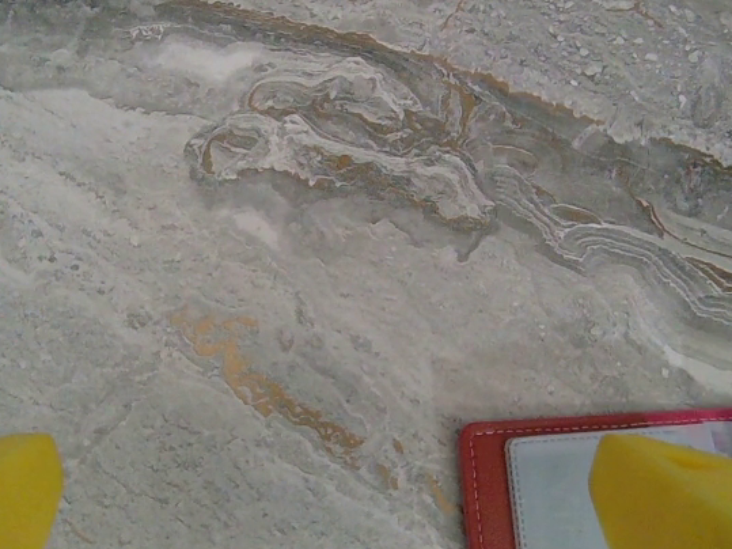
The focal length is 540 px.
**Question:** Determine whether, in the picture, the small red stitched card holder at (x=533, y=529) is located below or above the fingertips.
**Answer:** Below

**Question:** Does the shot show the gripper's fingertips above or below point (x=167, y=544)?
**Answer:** Above

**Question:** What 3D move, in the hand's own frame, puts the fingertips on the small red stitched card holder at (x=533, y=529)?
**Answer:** Right: 6 cm; down: 7 cm; forward: 4 cm

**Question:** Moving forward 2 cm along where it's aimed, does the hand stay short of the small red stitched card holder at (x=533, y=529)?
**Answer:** Yep

